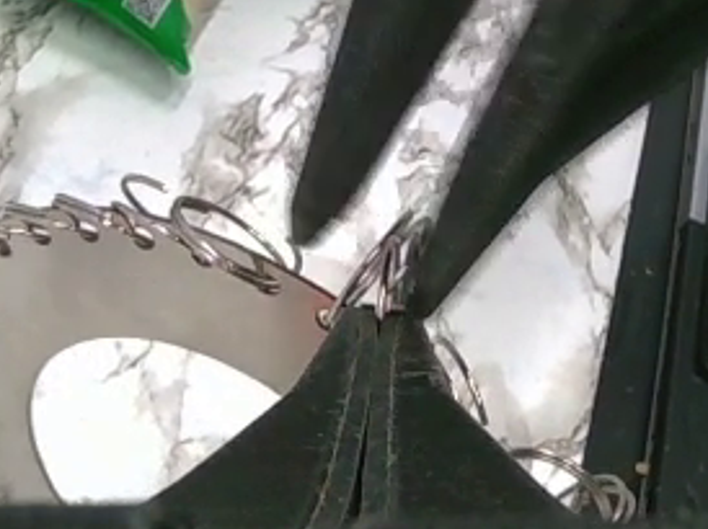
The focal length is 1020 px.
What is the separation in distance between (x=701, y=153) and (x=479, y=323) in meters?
0.226

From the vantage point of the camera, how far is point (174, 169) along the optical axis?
475 mm

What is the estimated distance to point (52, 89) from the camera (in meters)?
0.481

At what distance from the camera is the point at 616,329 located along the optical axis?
1.640 ft

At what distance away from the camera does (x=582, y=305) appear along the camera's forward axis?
1.645ft

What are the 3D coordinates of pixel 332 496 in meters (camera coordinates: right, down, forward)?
(-0.002, 0.019, 0.083)

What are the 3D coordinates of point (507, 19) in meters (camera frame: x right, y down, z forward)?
(0.097, -0.155, 0.626)

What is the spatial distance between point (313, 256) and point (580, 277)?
0.463 ft

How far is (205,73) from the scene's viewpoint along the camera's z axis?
518 millimetres

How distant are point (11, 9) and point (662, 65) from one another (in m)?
0.434

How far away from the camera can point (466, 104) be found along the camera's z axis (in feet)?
1.857

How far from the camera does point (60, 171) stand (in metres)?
0.454

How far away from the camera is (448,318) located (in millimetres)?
470

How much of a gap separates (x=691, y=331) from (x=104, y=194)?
29.5 centimetres

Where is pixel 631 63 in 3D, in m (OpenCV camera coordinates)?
(0.035, -0.026, 0.126)

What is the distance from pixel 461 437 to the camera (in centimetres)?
9.6

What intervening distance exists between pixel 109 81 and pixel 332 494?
440 millimetres

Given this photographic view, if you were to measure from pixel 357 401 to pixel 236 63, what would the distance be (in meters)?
0.443
